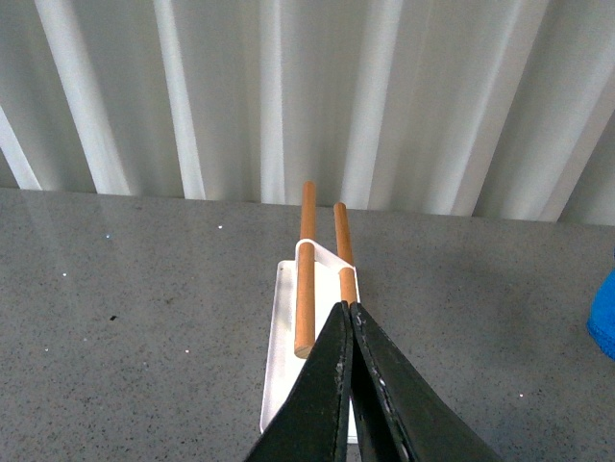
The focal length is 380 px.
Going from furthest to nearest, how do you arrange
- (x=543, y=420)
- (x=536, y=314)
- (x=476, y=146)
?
1. (x=476, y=146)
2. (x=536, y=314)
3. (x=543, y=420)

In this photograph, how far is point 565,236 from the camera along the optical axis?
2.129ft

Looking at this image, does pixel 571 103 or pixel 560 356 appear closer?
pixel 560 356

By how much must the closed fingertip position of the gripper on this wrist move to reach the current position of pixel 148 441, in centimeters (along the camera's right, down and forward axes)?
(-14.7, 15.6, 22.9)

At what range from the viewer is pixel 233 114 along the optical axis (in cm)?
61.9

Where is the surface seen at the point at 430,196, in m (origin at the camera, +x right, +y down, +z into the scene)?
(0.223, -0.073, 0.690)

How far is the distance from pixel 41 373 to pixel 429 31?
0.617m

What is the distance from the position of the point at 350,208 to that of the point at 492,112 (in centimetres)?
27.0

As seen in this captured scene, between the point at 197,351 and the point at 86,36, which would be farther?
the point at 86,36

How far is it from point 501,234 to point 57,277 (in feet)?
2.214

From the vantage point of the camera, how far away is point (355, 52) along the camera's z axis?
21.40 inches

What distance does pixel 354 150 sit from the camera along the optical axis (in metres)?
0.627

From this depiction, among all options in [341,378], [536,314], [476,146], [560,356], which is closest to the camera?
[341,378]

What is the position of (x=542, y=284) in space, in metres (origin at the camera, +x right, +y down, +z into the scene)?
(0.334, 0.067, 0.539)

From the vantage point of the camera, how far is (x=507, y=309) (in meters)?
0.492

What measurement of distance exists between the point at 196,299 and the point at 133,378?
0.121 metres

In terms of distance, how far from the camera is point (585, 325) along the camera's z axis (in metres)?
0.475

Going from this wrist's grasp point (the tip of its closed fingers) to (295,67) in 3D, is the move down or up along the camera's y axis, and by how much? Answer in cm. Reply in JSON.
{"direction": "up", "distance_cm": 26.2}

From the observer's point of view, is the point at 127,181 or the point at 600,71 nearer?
the point at 600,71

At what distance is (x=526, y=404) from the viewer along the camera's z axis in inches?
14.93

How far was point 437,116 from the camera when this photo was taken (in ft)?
1.975

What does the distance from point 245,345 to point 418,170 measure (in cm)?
42.5

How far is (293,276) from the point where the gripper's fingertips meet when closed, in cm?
41.7

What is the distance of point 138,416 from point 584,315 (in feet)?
1.764

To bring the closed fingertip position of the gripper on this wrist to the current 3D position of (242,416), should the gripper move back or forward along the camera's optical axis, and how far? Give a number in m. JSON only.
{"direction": "forward", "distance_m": 0.252}

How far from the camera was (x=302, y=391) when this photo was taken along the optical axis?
67 millimetres

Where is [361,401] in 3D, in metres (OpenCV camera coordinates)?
(0.011, 0.034, 0.080)
